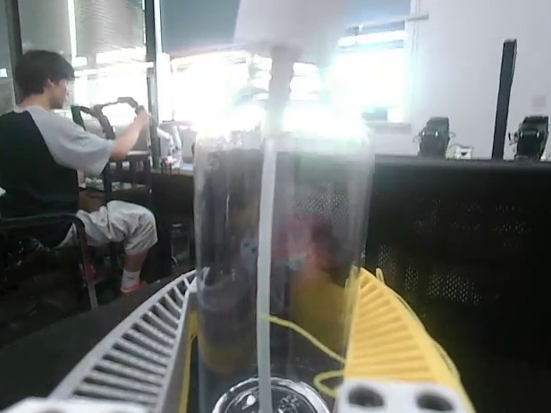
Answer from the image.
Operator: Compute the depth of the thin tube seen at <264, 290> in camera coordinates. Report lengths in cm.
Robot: 9
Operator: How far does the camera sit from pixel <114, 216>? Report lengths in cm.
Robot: 190
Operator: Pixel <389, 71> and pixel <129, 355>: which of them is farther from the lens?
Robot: pixel <389, 71>
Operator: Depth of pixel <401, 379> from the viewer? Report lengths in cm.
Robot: 9
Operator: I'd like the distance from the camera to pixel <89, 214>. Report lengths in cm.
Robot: 189
